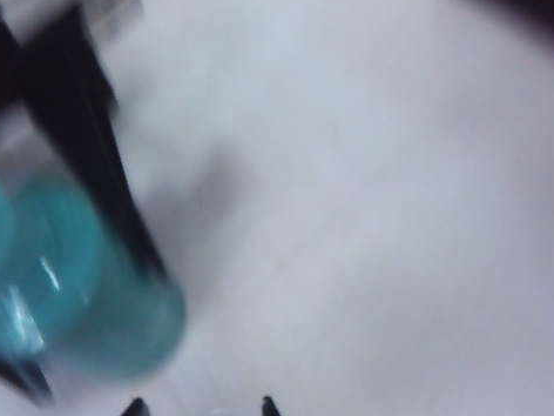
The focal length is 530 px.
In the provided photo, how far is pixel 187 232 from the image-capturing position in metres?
0.223

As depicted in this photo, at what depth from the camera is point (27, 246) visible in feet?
0.437

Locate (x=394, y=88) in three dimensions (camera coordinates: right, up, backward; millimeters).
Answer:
(51, 51, -231)

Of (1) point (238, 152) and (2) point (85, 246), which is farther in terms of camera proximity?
(1) point (238, 152)

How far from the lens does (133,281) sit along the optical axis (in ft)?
0.543

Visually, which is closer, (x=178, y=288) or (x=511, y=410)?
(x=511, y=410)

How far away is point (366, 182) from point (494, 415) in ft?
0.305

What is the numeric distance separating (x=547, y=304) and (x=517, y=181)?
4.7 centimetres

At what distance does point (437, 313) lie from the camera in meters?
0.193

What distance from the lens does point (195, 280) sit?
0.214m

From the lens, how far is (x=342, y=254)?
20.7cm

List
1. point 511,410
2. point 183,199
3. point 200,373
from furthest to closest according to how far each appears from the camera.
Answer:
point 183,199
point 200,373
point 511,410

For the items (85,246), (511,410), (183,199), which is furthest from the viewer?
(183,199)

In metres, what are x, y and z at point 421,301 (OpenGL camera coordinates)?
(0.052, -0.034, -0.195)

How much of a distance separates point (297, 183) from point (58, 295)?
0.366ft

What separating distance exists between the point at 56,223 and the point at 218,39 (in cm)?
14.9

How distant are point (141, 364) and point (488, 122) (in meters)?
0.162

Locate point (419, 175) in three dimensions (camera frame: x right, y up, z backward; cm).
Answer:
(5.6, 1.3, -21.3)

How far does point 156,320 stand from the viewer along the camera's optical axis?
0.603 ft

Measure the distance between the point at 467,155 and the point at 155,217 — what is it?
130mm

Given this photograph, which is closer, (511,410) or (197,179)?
(511,410)

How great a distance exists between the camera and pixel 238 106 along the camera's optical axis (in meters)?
0.242

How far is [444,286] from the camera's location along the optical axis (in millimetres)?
196
